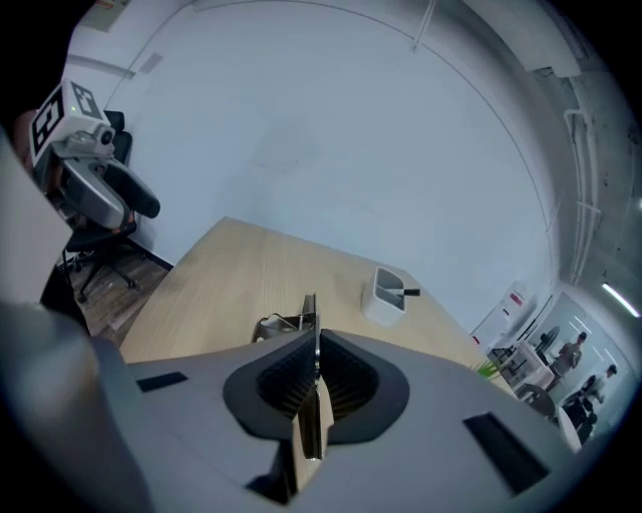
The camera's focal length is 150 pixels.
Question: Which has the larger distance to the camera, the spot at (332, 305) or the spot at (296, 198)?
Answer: The more distant is the spot at (296, 198).

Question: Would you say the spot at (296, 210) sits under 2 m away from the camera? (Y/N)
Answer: Y.

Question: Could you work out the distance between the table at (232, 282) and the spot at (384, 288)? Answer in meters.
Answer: About 0.39 m.

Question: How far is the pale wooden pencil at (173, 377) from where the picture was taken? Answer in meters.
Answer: I'd need a view that shows the pale wooden pencil, and this one doesn't.

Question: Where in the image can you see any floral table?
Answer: I'd need a view that shows the floral table, and this one doesn't.

